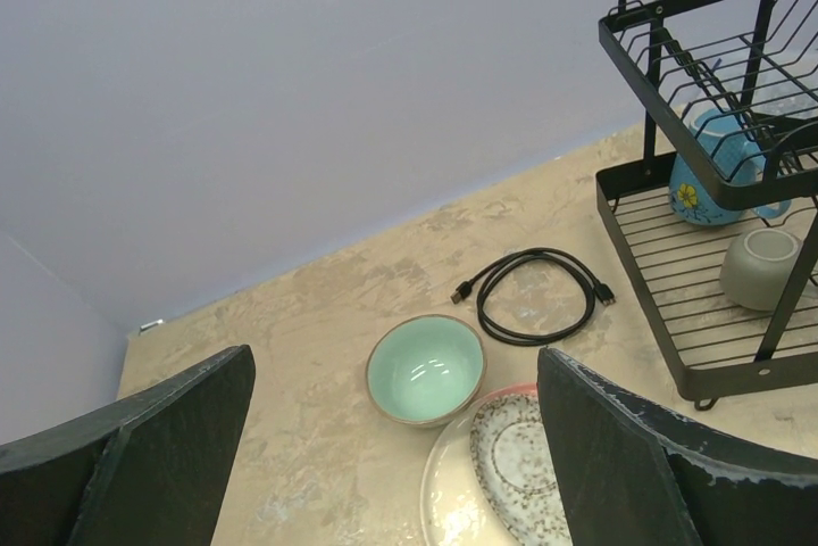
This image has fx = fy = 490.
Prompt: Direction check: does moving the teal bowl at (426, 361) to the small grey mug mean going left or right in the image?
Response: right

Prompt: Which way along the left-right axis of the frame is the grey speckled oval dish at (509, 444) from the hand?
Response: right

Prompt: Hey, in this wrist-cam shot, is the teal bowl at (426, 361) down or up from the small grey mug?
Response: down

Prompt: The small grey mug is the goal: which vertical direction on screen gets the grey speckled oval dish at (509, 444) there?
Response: up

